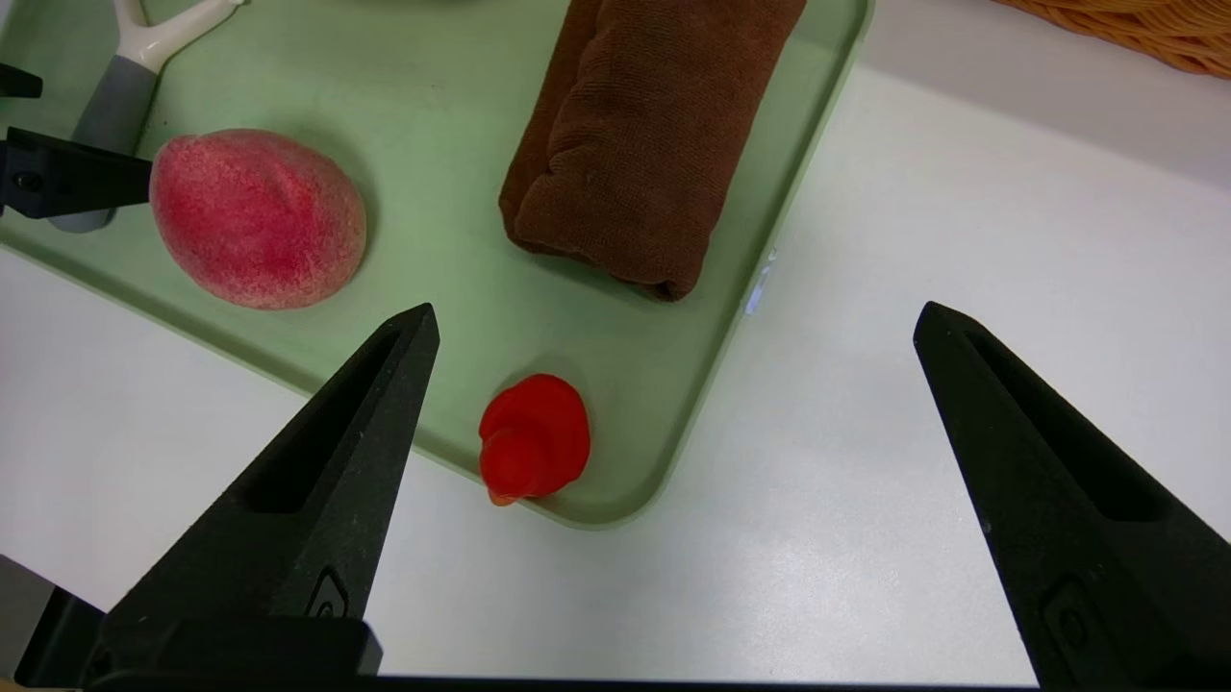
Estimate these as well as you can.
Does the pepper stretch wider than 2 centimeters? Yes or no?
Yes.
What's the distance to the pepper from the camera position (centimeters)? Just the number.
24.1
